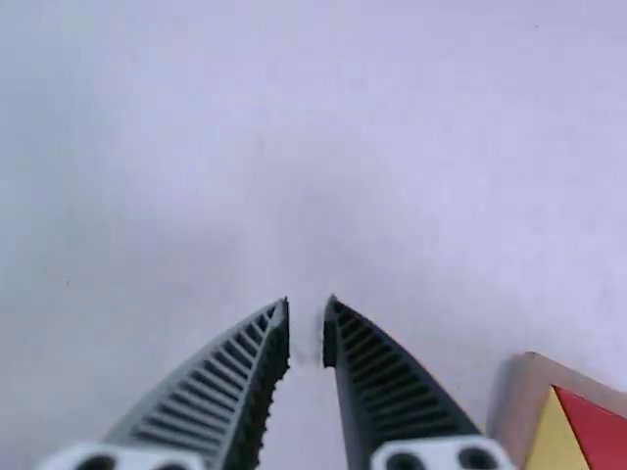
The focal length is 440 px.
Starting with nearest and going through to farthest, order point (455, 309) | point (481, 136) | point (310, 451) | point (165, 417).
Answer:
point (165, 417) → point (310, 451) → point (455, 309) → point (481, 136)

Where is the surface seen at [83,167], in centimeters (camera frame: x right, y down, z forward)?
(-10.2, -3.0, 19.7)

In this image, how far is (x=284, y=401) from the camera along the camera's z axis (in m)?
0.18

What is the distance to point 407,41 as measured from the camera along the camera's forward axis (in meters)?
0.23

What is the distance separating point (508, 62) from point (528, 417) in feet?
0.57

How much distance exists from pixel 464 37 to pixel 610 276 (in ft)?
0.46

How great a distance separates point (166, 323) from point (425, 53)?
18.3cm

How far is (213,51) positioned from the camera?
0.722 feet

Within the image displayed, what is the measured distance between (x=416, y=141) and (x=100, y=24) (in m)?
0.17

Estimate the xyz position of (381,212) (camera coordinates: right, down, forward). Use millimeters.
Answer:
(31, -10, 203)

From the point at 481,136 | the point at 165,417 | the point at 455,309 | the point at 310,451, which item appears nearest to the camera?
the point at 165,417

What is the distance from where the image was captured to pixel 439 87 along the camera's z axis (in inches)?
8.88

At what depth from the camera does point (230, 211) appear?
7.77 inches

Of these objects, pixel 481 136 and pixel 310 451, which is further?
pixel 481 136

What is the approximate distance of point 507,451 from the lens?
17.1 centimetres

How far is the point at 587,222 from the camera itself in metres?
0.21

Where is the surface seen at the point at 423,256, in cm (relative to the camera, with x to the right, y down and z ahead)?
(4.9, 0.9, 19.9)

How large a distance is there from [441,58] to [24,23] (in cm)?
20.8

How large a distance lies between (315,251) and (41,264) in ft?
0.37

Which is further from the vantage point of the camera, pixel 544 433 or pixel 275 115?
pixel 275 115

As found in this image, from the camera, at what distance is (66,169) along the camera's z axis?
0.643 feet

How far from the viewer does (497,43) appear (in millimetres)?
236
